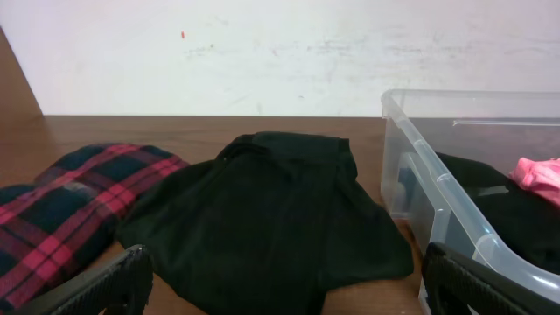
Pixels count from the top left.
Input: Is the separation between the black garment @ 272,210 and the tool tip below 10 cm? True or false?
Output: False.
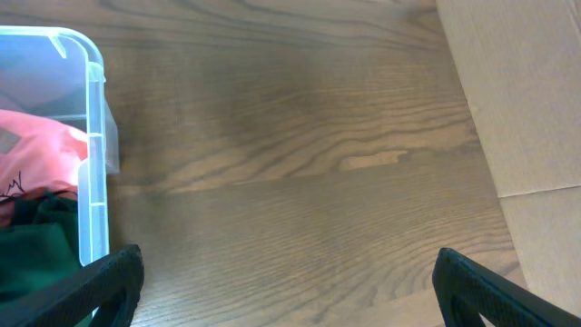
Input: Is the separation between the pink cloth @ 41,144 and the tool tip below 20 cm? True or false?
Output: False.
